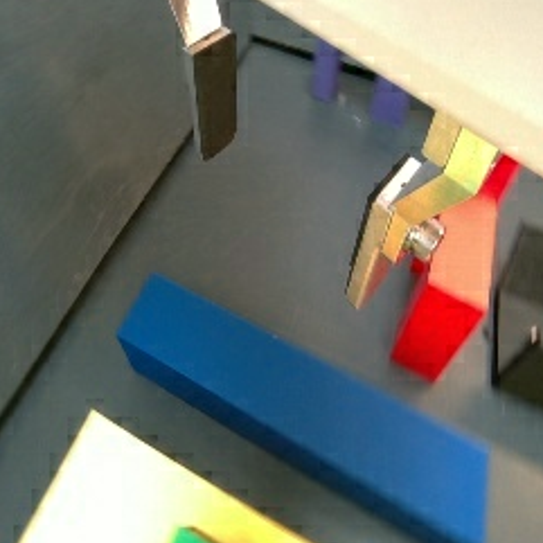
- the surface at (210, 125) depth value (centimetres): 14.1
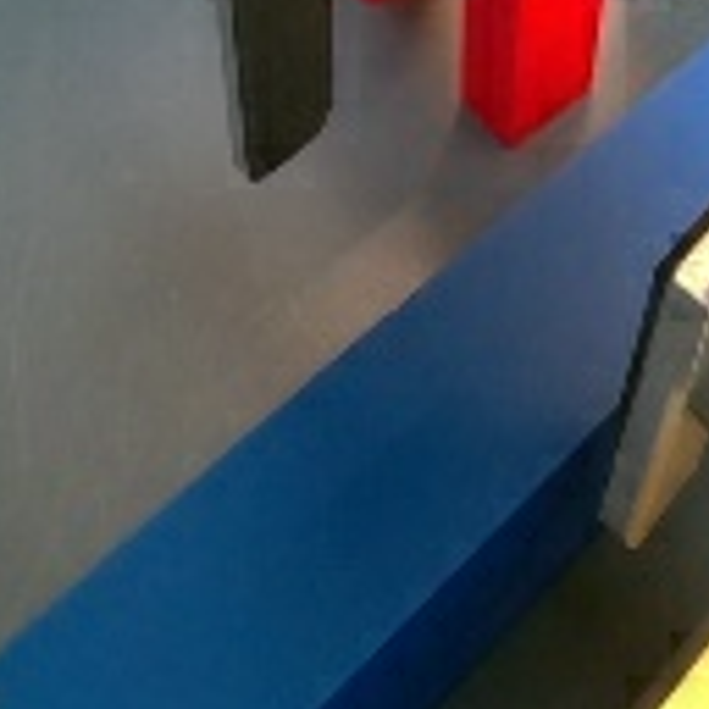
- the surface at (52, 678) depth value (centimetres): 12.7
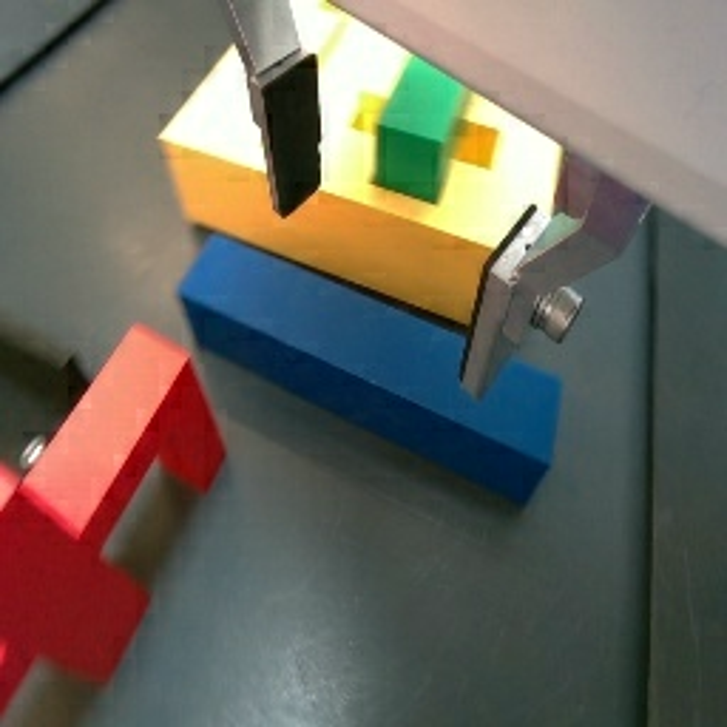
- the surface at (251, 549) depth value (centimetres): 21.4
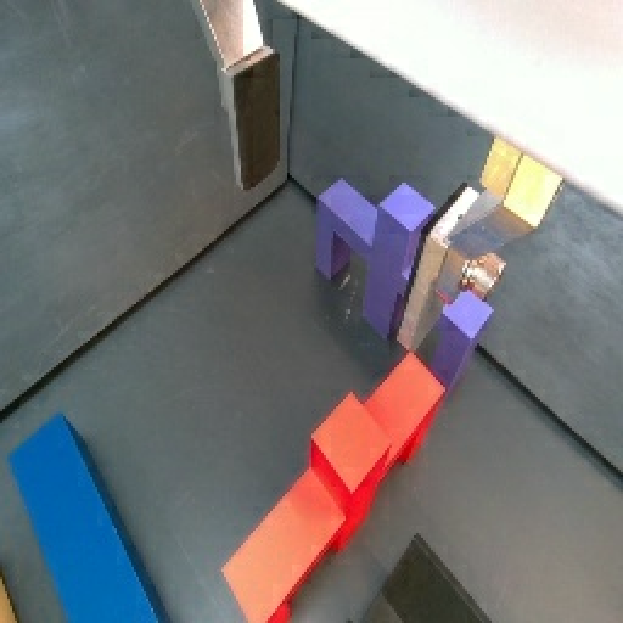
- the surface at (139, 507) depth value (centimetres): 27.7
